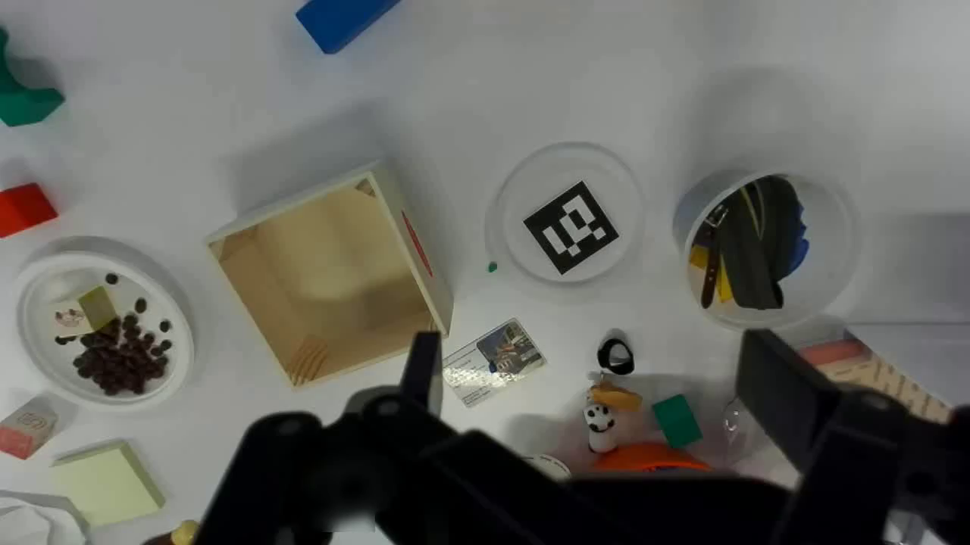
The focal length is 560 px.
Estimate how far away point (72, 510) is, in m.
0.55
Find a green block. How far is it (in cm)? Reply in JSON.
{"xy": [671, 411], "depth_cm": 48.0}
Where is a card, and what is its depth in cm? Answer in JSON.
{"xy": [500, 358], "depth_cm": 48.6}
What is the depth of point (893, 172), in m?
0.42
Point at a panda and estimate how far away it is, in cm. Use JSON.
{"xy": [601, 422], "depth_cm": 48.6}
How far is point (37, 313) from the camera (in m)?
0.47
